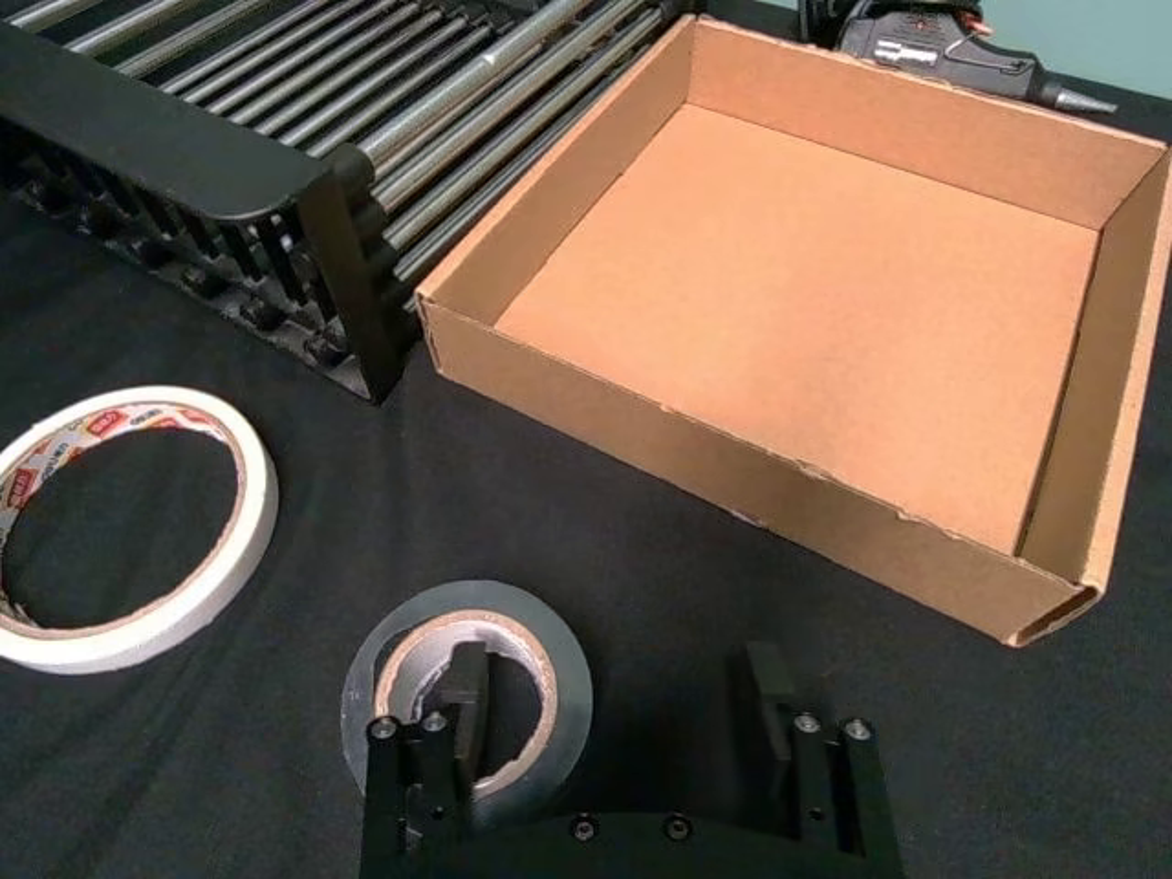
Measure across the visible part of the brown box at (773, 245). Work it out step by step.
Actual size ~ 20.3 cm
Opposite edges: (559, 143), (1137, 419)
Size in the image = sqrt((1137 - 559)**2 + (419 - 143)**2) = 641 px
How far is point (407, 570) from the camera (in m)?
0.21
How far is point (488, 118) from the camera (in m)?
0.23
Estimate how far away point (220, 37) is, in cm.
35.9
